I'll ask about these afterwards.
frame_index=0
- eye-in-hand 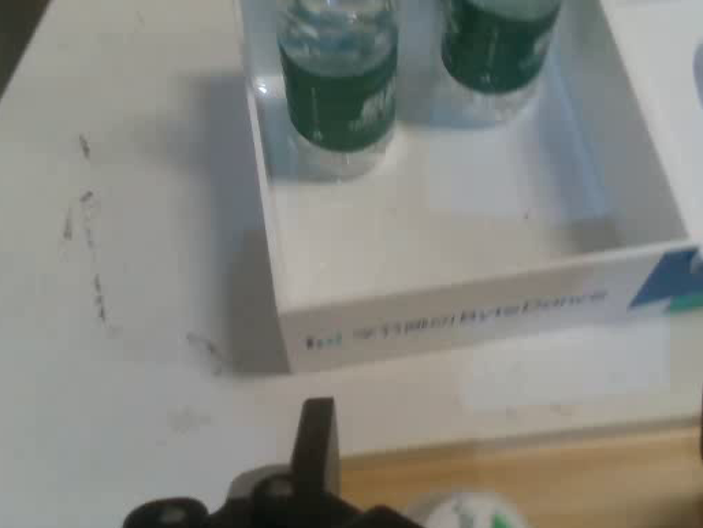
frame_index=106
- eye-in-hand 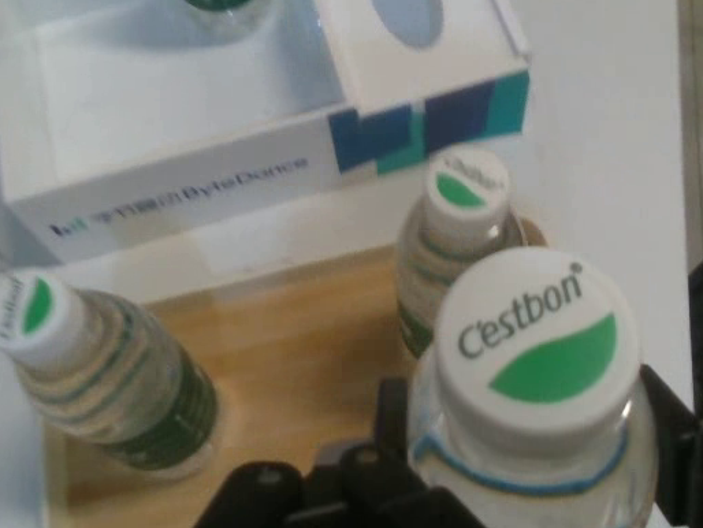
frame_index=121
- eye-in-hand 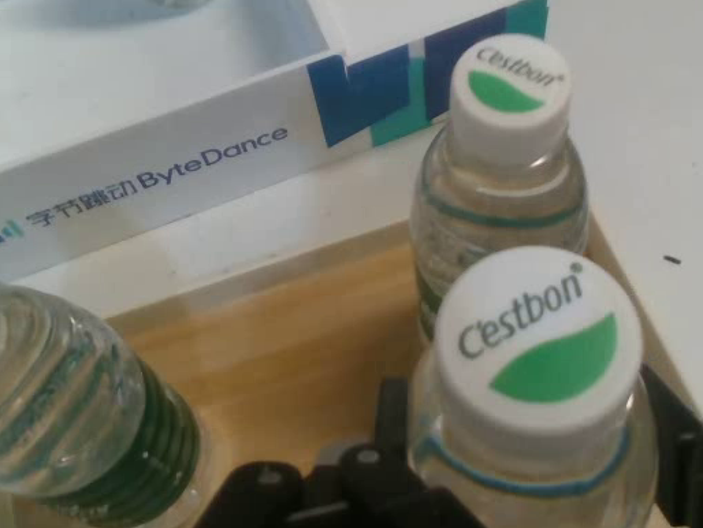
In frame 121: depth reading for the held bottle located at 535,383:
5.4 in.
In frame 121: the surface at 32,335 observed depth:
9.3 in.
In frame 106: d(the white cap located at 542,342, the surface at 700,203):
44.6 in.
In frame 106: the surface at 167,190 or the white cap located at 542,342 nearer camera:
The white cap located at 542,342.
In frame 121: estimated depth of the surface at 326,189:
17.1 in.
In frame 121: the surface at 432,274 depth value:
11.3 in.
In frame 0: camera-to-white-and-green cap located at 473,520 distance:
8.4 in.
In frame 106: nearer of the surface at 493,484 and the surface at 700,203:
The surface at 493,484.
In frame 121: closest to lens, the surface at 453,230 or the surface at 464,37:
The surface at 453,230.
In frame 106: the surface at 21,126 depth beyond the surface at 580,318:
14.2 in.
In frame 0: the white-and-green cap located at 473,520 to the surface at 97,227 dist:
12.8 in.
